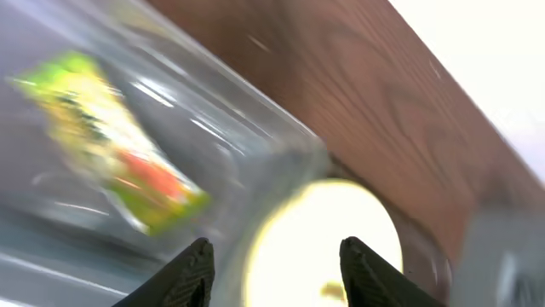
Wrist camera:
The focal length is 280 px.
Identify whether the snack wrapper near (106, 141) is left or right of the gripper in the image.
left

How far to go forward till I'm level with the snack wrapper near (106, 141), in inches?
4.5

